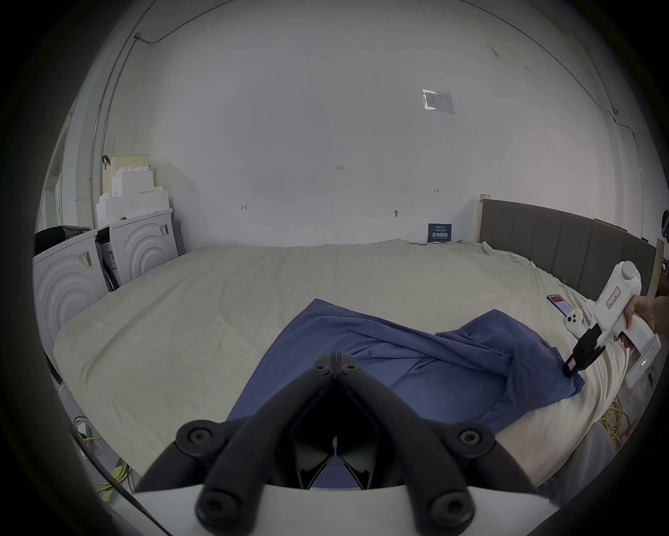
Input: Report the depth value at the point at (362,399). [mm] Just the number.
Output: 67
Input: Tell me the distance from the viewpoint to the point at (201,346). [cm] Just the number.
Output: 34.6
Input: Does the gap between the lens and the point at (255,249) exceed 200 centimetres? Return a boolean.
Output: False
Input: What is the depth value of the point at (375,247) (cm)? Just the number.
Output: 103.9
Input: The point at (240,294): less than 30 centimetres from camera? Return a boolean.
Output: False
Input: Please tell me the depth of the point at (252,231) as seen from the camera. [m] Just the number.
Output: 1.234
